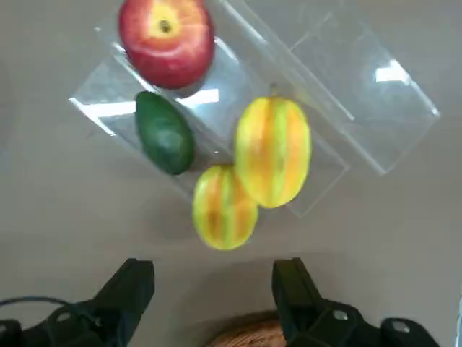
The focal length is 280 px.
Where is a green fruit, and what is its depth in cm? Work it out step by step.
Pixel: (164, 132)
Edges: (137, 94), (186, 169)
Apparent span = √((186 − 137)² + (169 − 94)²) = 90 px
True span ≈ 9.6 cm
Depth = focal length × true span / apparent span = 280 × 9.6 / 90 = 29.9 cm
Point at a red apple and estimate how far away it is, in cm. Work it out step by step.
Pixel: (166, 42)
Edges: (123, 44), (214, 44)
Apparent span = 214 − 123 = 91 px
True span ≈ 6.9 cm
Depth = focal length × true span / apparent span = 280 × 6.9 / 91 = 21.2 cm
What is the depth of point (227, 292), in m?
0.429
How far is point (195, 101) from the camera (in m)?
0.368
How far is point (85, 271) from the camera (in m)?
0.396
